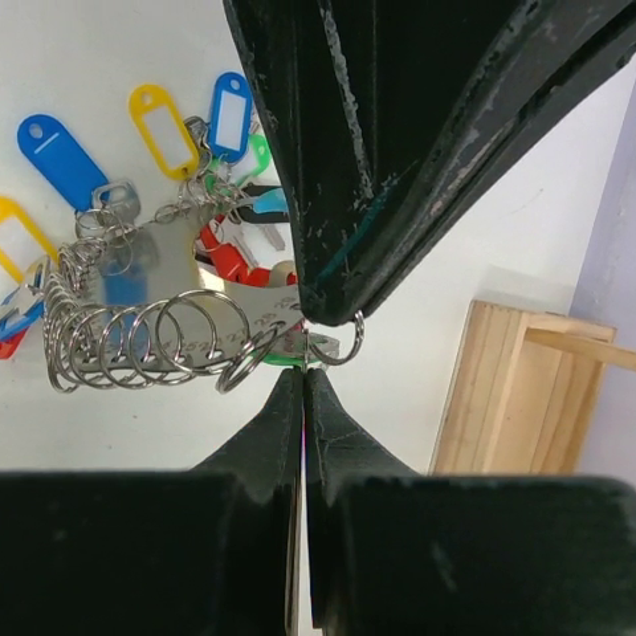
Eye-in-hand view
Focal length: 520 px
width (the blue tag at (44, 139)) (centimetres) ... 2
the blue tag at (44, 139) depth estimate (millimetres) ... 226
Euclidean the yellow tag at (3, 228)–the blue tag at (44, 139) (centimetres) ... 4
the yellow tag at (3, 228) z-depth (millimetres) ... 226
